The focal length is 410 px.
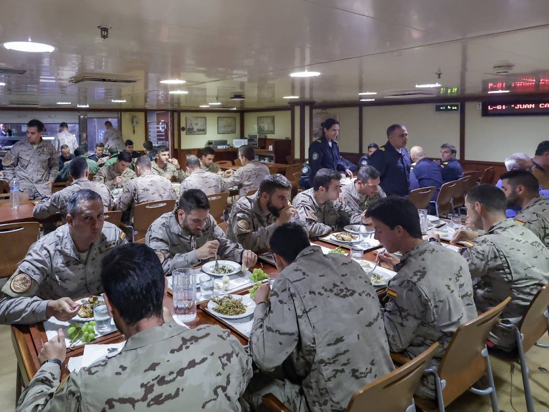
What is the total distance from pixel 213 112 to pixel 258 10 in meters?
13.0

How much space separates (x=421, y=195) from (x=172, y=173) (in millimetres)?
4159

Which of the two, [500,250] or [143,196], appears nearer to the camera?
[500,250]

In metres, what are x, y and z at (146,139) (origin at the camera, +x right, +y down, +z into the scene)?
(-4.46, -2.31, 14.21)

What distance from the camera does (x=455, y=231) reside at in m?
3.49

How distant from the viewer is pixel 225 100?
362 inches

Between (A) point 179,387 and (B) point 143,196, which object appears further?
(B) point 143,196

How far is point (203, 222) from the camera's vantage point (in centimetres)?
276

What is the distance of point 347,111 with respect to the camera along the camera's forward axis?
11.8m

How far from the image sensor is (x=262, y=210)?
338 cm

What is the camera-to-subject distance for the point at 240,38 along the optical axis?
8.86 ft

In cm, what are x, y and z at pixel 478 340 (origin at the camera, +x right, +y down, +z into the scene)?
(94, 62, 191)

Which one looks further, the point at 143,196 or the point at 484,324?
the point at 143,196

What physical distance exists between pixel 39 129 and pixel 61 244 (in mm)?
4661

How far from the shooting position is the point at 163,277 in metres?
1.40

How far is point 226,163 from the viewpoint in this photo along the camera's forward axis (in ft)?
35.3

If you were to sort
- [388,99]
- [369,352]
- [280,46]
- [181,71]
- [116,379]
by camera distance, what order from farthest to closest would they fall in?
[388,99] > [181,71] > [280,46] > [369,352] > [116,379]

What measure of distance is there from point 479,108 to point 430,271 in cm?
878

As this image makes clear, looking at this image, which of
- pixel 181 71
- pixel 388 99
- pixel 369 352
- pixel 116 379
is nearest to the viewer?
pixel 116 379

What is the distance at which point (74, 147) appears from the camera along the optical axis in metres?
10.9

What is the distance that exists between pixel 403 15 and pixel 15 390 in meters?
3.20

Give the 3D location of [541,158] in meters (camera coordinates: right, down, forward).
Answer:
(3.13, -0.56, 4.85)

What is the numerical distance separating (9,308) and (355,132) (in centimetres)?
1079
